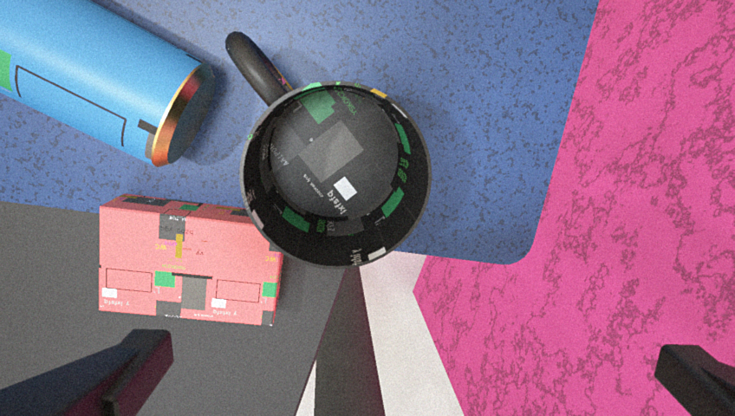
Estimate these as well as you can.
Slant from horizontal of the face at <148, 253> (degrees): 0°
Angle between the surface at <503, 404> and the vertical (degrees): 0°
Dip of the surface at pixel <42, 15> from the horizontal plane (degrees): 34°
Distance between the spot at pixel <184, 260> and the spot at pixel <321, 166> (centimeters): 8.5 centimeters
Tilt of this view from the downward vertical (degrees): 16°
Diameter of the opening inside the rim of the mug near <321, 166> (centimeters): 7.3 centimeters
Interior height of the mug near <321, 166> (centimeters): 6.5 centimeters
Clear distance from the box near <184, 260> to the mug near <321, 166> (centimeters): 0.5 centimeters
